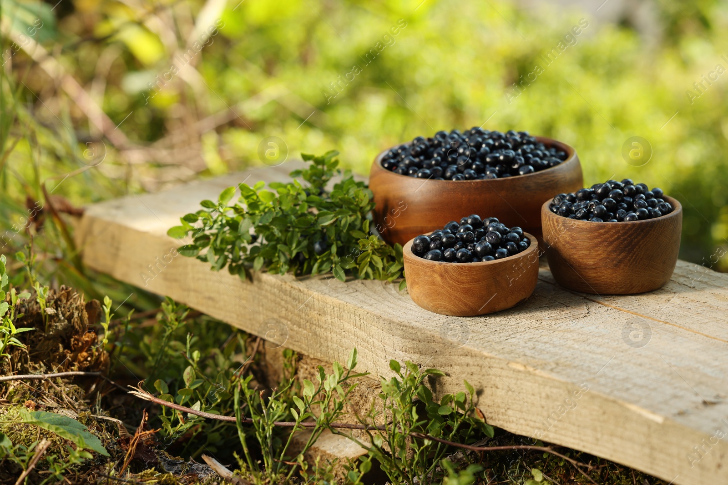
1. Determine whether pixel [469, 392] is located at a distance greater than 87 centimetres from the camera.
Nope
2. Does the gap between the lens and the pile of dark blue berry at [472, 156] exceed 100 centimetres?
Nope
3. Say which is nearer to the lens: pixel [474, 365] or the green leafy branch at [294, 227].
Pixel [474, 365]
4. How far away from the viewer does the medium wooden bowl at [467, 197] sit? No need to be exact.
66 centimetres
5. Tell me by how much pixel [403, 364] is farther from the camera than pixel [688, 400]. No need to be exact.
9 centimetres
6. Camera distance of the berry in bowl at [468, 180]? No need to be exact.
66 centimetres
